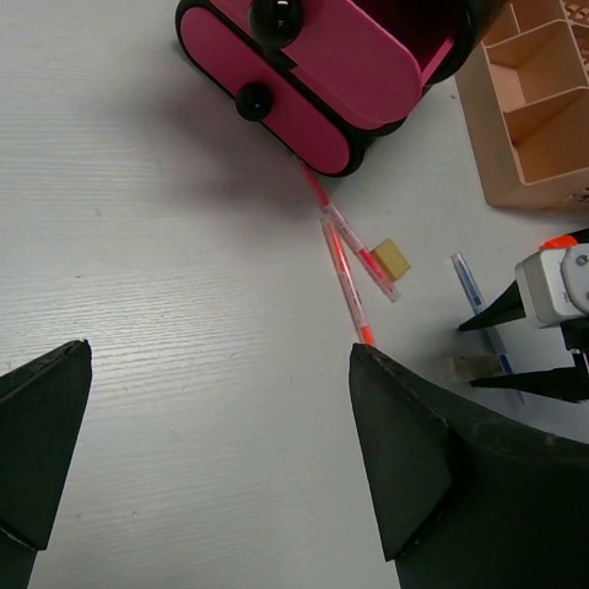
Question: Judging by the camera image, is 'the gripper is not to the left of the yellow eraser' false or true?
Answer: false

Question: If this photo were flipped top to bottom, which half would the yellow eraser appear in, left or right?
Answer: right

